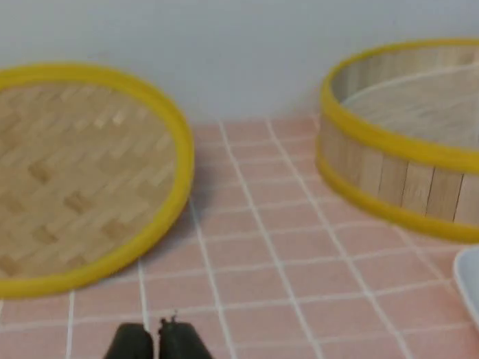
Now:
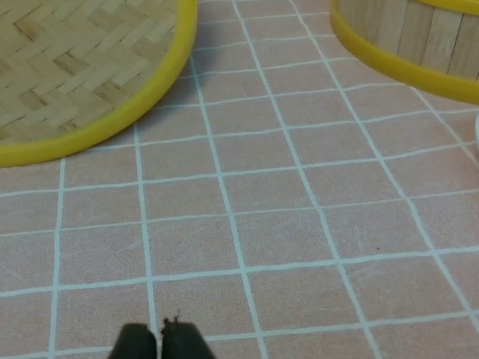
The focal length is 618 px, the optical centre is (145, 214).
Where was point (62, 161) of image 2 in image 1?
[71, 294]
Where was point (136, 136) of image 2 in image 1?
[141, 271]
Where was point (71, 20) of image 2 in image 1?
[81, 164]
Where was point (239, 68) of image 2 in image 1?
[234, 206]
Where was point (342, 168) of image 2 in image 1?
[334, 302]
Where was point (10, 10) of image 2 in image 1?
[26, 155]
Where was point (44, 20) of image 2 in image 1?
[57, 164]
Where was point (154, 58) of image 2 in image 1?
[157, 199]
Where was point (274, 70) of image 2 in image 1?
[267, 208]
